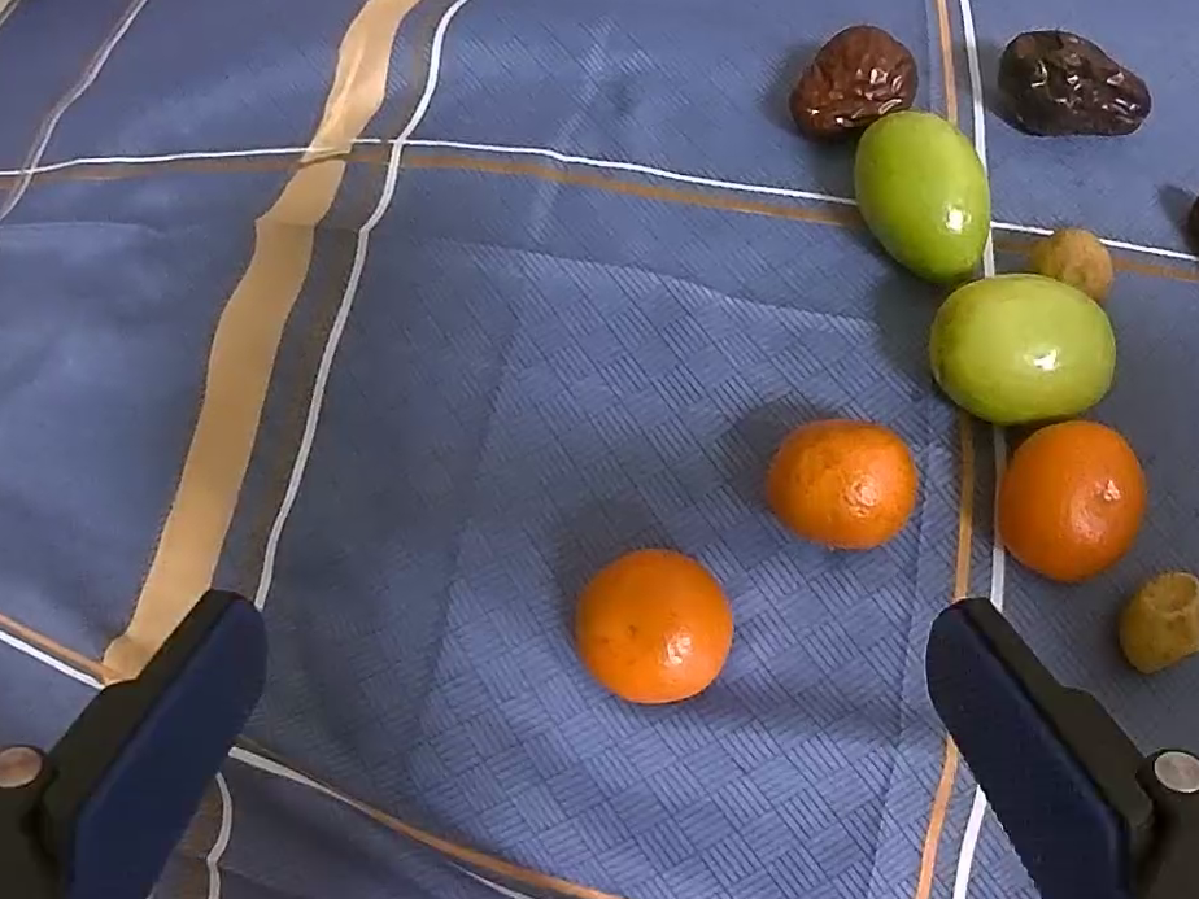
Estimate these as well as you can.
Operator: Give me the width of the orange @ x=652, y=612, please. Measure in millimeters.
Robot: 34 millimeters.
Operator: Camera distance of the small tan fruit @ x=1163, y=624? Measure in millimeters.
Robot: 145 millimeters.
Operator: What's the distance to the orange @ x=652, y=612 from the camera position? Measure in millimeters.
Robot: 164 millimeters.
